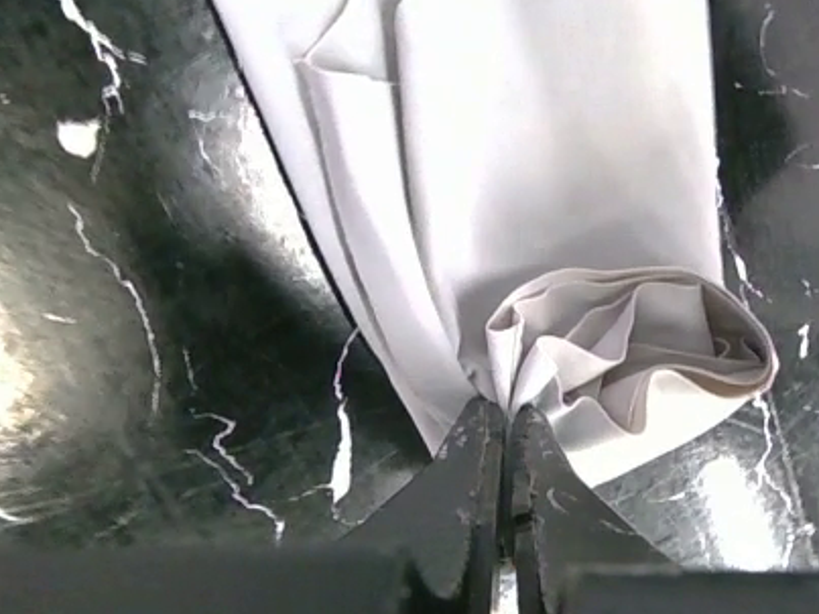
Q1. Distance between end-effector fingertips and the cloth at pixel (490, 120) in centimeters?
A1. 5.7 centimeters

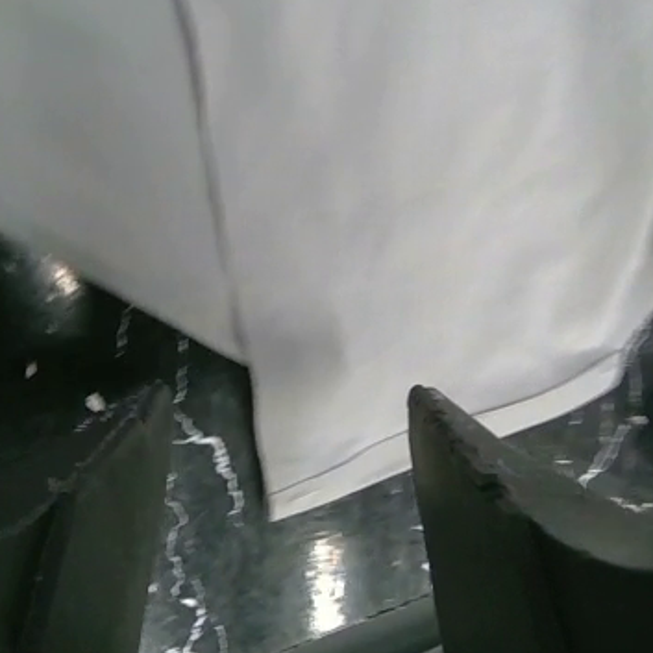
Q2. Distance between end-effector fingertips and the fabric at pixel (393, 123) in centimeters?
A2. 6.8 centimeters

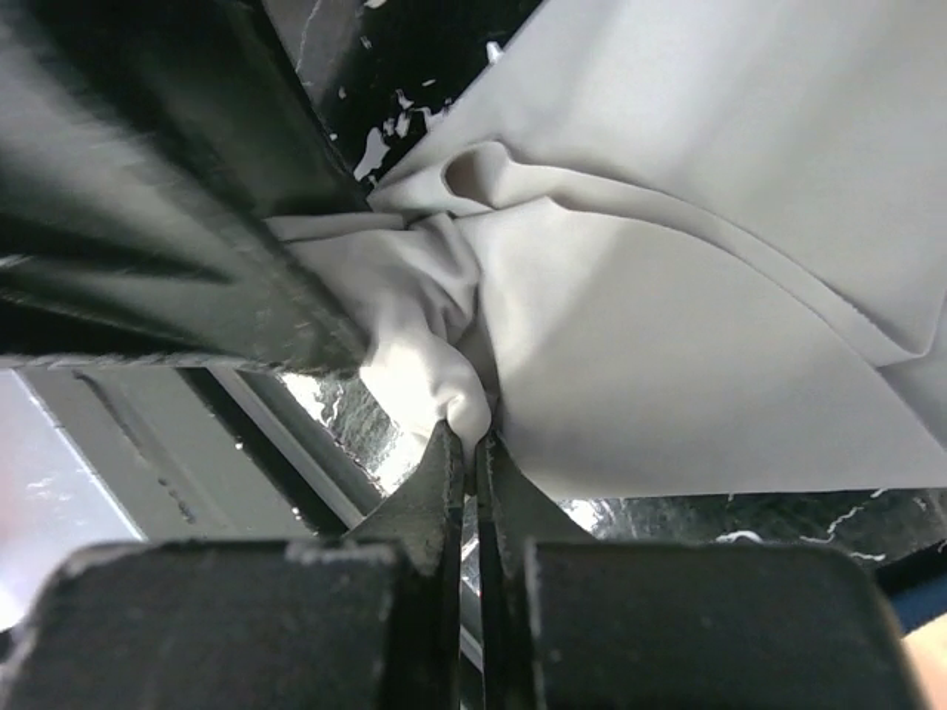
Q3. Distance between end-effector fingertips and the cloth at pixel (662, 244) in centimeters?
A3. 6.7 centimeters

